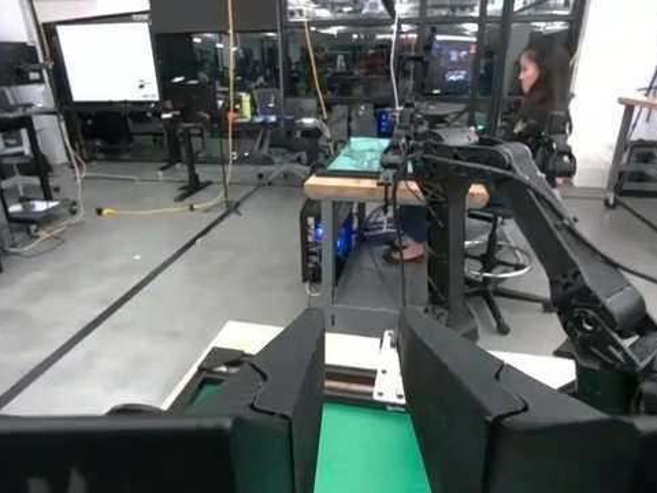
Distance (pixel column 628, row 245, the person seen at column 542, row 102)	2.10 m.
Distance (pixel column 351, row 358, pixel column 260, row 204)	3.49 m.
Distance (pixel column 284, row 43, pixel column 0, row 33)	2.81 m.
